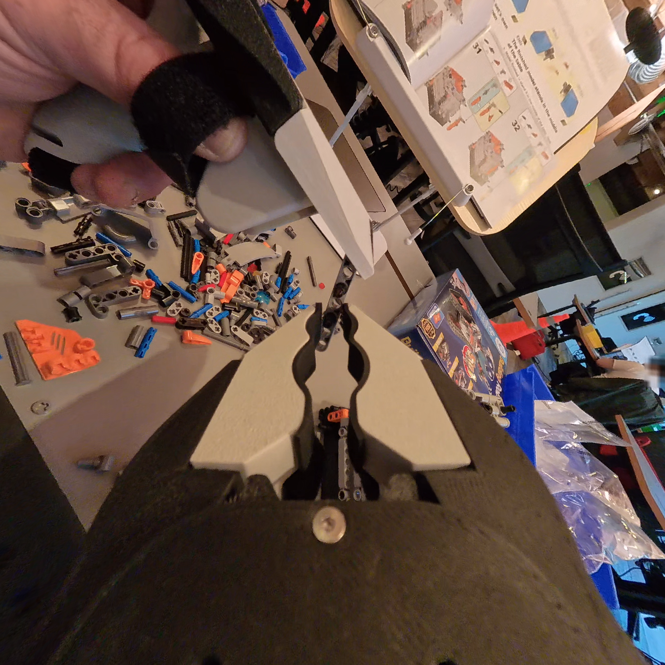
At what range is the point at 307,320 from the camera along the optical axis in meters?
0.12

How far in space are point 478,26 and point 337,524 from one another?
0.48 m

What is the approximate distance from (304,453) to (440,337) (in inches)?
14.37

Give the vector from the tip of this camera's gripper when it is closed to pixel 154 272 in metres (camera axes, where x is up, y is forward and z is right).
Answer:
(0.034, 0.076, -0.146)

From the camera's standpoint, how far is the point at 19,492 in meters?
0.13

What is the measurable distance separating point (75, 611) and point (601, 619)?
0.08m

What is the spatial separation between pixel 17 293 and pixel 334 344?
260 millimetres

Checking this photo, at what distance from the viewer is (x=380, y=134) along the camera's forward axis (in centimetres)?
233.0

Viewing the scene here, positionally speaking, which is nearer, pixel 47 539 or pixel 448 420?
pixel 448 420

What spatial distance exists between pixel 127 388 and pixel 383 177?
2243 mm

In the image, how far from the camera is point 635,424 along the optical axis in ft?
9.25

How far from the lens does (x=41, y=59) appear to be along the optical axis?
0.281ft

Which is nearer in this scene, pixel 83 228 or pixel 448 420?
pixel 448 420

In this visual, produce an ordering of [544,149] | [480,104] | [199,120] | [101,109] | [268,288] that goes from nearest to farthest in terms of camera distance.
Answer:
[199,120], [101,109], [268,288], [480,104], [544,149]

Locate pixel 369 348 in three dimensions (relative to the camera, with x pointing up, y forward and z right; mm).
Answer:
(-6, 100, 13)

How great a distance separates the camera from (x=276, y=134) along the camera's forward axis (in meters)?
0.09

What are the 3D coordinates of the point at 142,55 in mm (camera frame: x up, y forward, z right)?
(83, 84, -57)

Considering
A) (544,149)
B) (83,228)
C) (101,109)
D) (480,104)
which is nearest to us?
(101,109)

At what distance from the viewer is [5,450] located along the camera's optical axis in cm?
13.3

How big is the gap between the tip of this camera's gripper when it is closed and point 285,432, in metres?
0.09

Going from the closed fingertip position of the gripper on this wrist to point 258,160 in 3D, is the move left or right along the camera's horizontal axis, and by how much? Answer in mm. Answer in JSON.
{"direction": "left", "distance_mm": 28}

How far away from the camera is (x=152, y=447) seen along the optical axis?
0.07 metres

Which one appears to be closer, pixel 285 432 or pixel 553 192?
pixel 285 432

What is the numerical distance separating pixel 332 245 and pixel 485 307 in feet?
4.07

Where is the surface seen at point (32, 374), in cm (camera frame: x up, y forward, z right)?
(-2.4, 16.0, -17.2)

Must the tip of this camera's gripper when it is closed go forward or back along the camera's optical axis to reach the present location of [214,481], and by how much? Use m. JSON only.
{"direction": "back", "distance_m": 0.093}

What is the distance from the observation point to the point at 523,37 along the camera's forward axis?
330 mm
